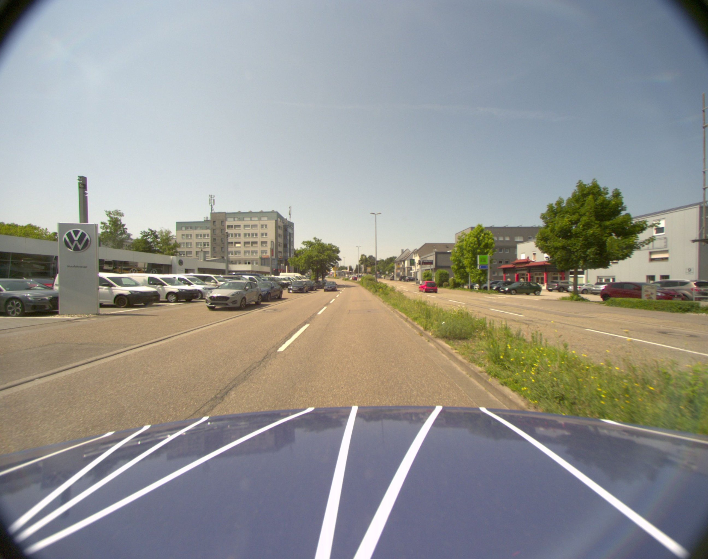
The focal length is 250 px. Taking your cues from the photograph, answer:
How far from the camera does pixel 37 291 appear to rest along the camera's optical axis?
10733 millimetres

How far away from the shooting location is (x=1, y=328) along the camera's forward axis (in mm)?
8237

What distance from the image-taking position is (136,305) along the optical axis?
500 inches

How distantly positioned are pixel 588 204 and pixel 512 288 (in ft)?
40.2

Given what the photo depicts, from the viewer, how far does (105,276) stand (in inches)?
506

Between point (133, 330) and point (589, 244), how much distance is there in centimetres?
2212

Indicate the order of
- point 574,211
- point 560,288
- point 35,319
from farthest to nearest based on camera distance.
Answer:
point 560,288 > point 574,211 > point 35,319

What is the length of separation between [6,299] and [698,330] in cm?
2518

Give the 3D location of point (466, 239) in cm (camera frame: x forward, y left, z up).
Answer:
(2962, -1330, 511)

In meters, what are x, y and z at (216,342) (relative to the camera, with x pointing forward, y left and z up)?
(6.96, 3.90, -1.67)

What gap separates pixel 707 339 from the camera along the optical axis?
741 centimetres

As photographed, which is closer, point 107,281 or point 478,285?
point 107,281

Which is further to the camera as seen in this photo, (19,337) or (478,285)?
(478,285)

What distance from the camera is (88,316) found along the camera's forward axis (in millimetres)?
10070

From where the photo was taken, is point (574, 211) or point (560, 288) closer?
point (574, 211)

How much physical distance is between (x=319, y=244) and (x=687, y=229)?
46.9 metres

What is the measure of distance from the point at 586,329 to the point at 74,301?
63.1 ft

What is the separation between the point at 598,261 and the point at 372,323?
14318mm

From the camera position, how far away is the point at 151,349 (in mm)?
6384

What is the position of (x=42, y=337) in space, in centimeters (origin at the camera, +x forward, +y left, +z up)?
(704, 886, -157)

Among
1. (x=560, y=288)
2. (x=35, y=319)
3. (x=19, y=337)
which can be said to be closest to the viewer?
(x=19, y=337)

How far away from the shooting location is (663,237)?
2733 cm

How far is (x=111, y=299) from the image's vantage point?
12.5 m
